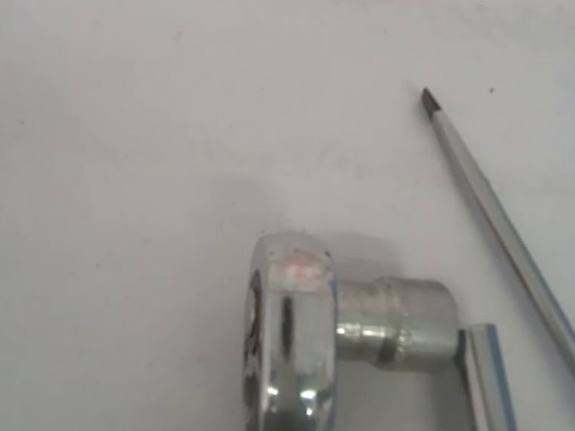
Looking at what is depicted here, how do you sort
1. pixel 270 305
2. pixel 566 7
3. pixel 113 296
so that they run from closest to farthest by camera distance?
pixel 270 305 → pixel 113 296 → pixel 566 7

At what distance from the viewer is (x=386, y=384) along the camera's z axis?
0.104m

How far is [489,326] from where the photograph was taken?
0.101 metres

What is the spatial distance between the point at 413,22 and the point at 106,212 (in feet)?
0.271

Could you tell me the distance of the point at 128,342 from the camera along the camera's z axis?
0.103 metres

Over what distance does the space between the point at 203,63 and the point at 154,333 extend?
5.8cm

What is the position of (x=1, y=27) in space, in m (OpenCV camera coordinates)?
(-0.066, -0.041, 0.117)

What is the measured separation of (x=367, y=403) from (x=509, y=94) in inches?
2.91

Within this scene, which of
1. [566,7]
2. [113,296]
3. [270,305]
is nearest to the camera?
[270,305]

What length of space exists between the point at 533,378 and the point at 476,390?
0.016 m

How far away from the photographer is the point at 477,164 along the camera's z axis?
0.116 metres

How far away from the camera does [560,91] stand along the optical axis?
12.1cm

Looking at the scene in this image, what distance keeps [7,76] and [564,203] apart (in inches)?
5.06

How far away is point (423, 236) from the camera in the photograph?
0.111 metres

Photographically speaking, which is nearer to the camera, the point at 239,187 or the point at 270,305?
the point at 270,305

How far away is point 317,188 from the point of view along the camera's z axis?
11.3 centimetres

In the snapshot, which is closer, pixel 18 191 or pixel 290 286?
pixel 290 286

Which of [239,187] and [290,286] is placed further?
[239,187]

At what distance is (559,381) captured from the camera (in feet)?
0.348

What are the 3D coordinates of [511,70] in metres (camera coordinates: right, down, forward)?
(0.053, -0.032, 0.121)

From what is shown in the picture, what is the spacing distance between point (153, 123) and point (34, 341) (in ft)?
0.163

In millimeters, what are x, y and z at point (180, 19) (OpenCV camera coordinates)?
(-25, -43, 120)

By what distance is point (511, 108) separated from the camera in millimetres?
119
